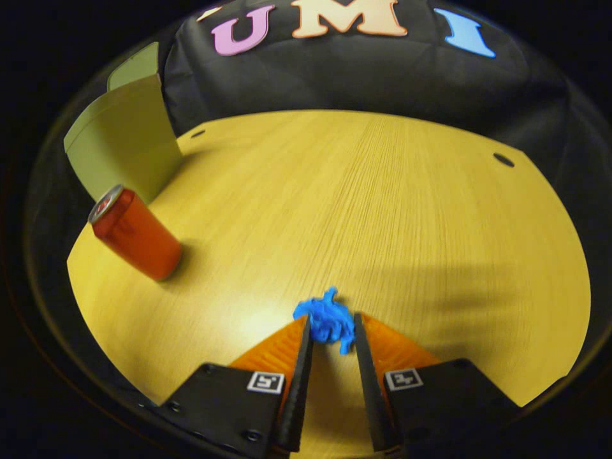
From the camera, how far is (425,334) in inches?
5.05

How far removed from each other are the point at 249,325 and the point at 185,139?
729mm

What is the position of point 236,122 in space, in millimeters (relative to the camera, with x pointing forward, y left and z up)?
(583, 234, 405)

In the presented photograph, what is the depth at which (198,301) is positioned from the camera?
0.180 m

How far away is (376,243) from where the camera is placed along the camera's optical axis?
19.6cm

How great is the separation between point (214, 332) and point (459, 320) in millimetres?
221

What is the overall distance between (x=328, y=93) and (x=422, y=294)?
75.0 centimetres

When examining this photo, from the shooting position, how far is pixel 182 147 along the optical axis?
20.57 inches

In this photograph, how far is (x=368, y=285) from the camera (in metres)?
0.168

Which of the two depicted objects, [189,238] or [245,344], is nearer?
[245,344]

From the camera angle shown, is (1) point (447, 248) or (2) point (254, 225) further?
(2) point (254, 225)

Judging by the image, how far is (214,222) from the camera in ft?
0.832

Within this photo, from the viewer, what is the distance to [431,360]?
0.069 m

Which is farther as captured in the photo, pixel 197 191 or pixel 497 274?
pixel 197 191

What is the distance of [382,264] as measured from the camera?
0.180 m

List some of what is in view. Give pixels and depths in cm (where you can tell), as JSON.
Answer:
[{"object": "wooden desktop", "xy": [371, 204], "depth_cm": 23.4}, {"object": "crumpled paper", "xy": [326, 319], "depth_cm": 13.8}, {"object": "garbage bin", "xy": [122, 136]}, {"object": "pop can", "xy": [135, 233]}]

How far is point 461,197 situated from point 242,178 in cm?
32.1

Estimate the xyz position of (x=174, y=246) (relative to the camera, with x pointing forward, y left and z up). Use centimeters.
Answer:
(21.3, 15.6, -1.8)
